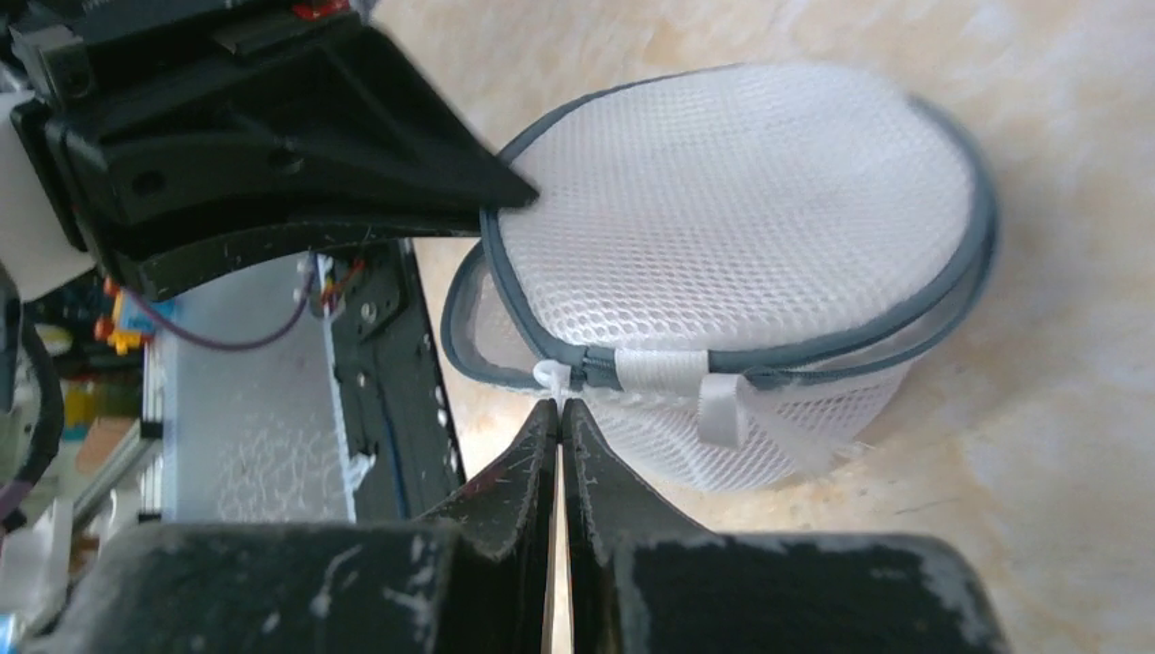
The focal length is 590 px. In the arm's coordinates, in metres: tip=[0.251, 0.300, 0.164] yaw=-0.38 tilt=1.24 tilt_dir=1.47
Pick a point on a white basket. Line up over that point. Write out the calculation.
White basket: at (732, 273)
Going straight down, the gripper lands at: (625, 423)
Error right in the image ≈ 0.033 m
Error up in the image ≈ 0.040 m
Image right, in the arm's axes = (cos(yaw), sin(yaw)) = (cos(-0.38), sin(-0.38)) = (0.929, -0.371)
Image up, in the arm's axes = (-sin(yaw), cos(yaw)) = (0.371, 0.929)
Move = error right × image right + error up × image up = 0.033 × (0.929, -0.371) + 0.040 × (0.371, 0.929) = (0.045, 0.025) m
New position = tip + move = (0.251, 0.300) + (0.045, 0.025) = (0.296, 0.325) m
Length of the move = √(0.045² + 0.025²) = 0.051 m
Lined up already (within 0.02 m)? 0.051 ≥ 0.02, so no
